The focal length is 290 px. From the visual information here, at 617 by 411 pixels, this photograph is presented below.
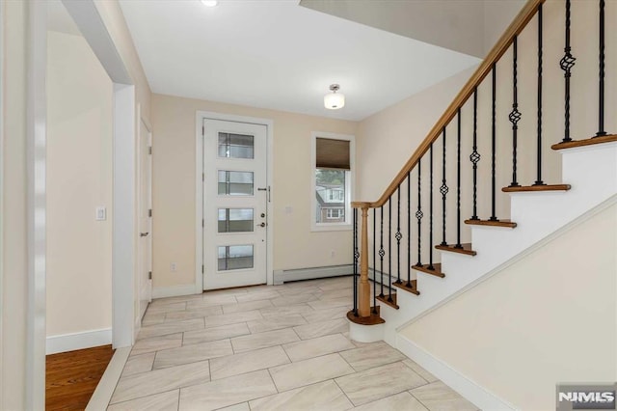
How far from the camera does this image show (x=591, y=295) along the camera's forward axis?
131cm

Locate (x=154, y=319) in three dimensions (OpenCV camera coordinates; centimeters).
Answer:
(-162, 121, 303)

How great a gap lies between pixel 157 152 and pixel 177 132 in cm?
37

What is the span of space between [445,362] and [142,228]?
2.92 meters

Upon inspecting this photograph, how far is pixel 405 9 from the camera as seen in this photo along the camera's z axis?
2514mm

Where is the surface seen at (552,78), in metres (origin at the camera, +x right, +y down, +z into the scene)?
(1.98, -1.03, 2.33)

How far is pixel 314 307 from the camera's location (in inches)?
134

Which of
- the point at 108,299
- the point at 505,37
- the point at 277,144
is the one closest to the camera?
the point at 505,37

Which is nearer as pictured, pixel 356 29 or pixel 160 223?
pixel 356 29

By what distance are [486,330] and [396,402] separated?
71 cm

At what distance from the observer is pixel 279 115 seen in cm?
440

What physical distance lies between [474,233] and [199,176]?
11.0 ft

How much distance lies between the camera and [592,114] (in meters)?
2.08

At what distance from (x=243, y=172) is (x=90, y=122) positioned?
6.53ft

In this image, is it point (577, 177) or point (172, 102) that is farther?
point (172, 102)

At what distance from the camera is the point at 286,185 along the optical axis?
14.6ft

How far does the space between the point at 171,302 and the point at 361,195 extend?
3213 mm

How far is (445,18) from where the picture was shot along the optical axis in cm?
269

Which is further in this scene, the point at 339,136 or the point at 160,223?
the point at 339,136

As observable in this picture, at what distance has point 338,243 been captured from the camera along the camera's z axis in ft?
15.9

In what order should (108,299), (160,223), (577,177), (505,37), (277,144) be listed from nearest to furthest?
(577,177) < (505,37) < (108,299) < (160,223) < (277,144)

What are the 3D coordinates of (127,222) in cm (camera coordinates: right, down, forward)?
(-152, 14, 241)

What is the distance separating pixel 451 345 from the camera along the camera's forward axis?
1.96 m
